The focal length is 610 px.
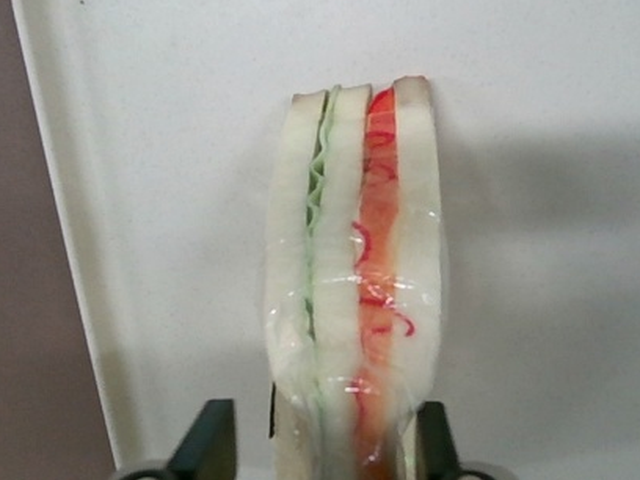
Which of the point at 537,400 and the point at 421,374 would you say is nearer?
the point at 421,374

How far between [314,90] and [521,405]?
0.140m

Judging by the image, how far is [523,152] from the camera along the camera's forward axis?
202mm

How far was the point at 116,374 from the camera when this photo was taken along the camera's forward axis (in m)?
0.250

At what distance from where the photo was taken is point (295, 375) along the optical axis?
14.9cm

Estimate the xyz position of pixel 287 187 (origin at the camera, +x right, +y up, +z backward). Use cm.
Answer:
(-0.9, 1.5, -17.3)

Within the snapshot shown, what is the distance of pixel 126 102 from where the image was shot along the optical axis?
0.730ft

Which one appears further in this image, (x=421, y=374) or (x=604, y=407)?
(x=604, y=407)

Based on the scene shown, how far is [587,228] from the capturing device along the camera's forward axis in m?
0.205

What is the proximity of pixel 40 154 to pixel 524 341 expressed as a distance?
0.194m

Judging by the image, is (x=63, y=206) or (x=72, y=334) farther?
(x=72, y=334)

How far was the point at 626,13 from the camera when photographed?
0.185 metres

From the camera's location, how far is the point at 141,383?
9.93 inches

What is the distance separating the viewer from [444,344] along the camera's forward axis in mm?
225

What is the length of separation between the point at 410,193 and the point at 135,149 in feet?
0.368

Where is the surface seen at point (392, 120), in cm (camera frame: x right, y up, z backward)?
(2.2, 3.6, -18.3)

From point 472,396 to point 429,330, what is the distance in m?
0.092

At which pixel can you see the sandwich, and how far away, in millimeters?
[350, 305], 152 millimeters
